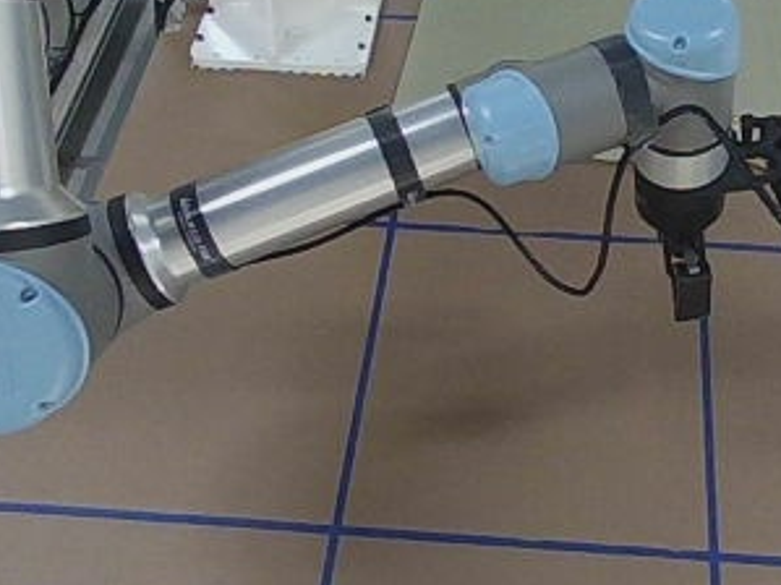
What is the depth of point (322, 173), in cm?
74.6
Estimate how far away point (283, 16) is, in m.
1.39
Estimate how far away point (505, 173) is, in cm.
65.1
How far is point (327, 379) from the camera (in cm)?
112.5
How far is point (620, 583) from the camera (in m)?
0.99
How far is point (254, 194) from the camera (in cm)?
74.1
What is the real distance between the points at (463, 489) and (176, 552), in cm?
30.6
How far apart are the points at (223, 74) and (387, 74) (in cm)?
23.8
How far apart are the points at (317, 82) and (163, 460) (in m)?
0.59
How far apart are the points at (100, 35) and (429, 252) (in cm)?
173.3
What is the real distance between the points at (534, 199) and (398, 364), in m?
0.29
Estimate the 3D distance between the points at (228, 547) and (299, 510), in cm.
7.9
